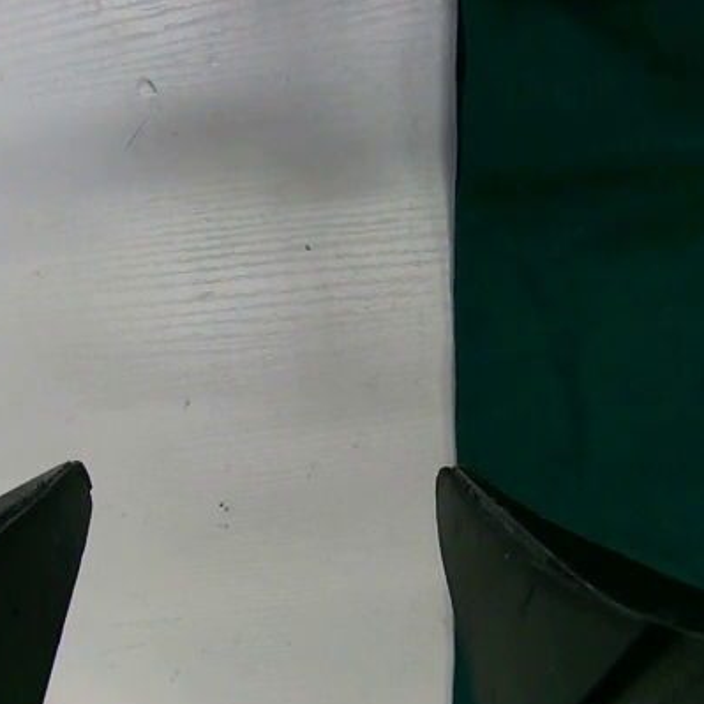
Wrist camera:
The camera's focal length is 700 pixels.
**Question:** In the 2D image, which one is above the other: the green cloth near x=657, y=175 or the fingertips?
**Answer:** The green cloth near x=657, y=175

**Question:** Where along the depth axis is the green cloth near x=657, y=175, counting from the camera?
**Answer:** Roughly 0.209 metres

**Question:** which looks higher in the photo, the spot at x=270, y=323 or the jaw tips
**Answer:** The spot at x=270, y=323

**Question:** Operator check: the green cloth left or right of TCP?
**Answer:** Right

